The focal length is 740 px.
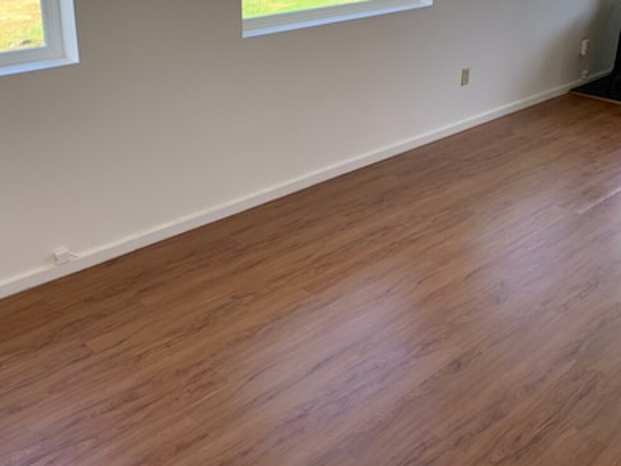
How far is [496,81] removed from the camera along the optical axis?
484 cm

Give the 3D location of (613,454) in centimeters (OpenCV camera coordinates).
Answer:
(87, 63, 216)

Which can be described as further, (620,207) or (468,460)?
(620,207)

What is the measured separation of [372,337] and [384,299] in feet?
0.88

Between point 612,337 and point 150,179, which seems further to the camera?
point 150,179

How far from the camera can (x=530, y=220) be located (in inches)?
139

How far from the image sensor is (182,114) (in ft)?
10.3

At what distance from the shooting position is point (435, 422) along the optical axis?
2271mm

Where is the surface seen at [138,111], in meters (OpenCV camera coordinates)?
(-0.70, -0.50, 2.99)

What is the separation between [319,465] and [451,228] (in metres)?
1.63

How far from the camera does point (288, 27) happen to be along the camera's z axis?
3.43 m

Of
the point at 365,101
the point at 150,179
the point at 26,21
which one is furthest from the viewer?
the point at 365,101

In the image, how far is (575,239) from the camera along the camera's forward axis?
11.0ft

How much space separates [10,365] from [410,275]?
1.53m

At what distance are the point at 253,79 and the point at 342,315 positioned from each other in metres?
1.22

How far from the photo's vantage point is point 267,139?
140 inches

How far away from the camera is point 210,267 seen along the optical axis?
309cm

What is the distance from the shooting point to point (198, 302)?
2855mm

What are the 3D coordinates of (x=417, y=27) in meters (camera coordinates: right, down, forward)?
(0.60, -1.15, 4.05)

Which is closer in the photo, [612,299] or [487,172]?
[612,299]

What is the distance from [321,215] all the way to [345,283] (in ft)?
2.10

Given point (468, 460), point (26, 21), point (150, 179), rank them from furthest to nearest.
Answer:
1. point (150, 179)
2. point (26, 21)
3. point (468, 460)

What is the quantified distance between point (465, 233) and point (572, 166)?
1158 millimetres
